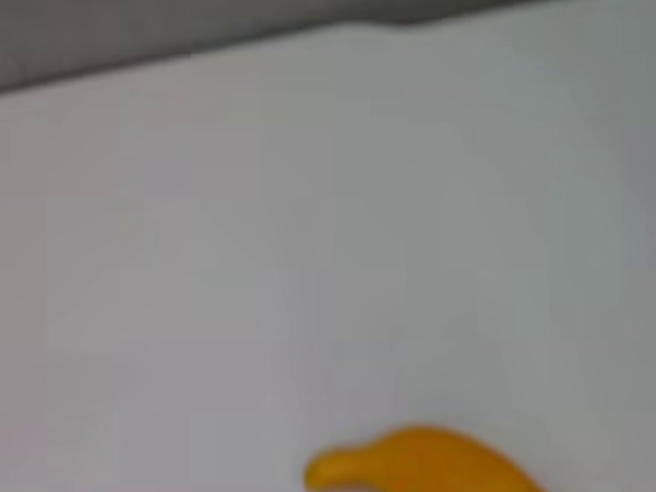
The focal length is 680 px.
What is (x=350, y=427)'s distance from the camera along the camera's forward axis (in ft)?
1.028

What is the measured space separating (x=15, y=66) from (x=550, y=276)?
1.356 ft

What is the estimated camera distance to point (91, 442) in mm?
330

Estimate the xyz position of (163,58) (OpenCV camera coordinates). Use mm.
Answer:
(-127, -144, 530)

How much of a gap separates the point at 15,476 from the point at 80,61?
32.1 centimetres

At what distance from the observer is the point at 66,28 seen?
499 mm

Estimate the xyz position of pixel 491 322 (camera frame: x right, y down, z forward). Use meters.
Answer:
(0.081, 0.038, 0.340)

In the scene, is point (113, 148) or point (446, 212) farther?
point (113, 148)

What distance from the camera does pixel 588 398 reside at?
30.7 centimetres

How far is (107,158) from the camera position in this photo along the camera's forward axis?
1.556 ft

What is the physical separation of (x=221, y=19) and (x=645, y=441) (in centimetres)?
39.5

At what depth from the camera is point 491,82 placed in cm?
46.7

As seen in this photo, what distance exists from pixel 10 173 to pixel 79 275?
125 millimetres

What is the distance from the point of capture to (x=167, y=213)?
0.429m

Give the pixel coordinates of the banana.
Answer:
(442, 475)

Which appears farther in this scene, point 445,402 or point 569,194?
point 569,194

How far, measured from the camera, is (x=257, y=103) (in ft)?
1.606

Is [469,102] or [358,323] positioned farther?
[469,102]
